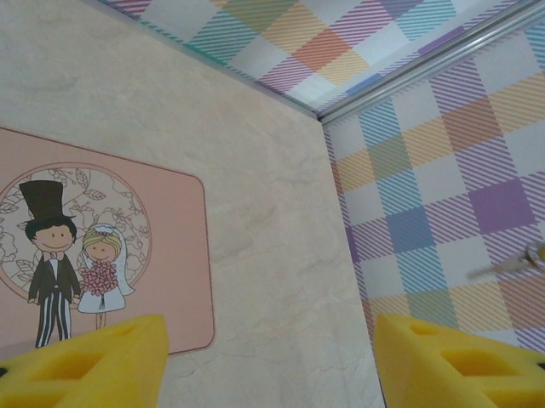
is point (319, 56) behind the tin lid at (103, 256) depth-wise
True or false?
=> True
is point (101, 59) behind point (367, 159) depth-wise
True or false?
=> False
is point (70, 292) behind point (105, 157) depth-wise
True or false?
=> False
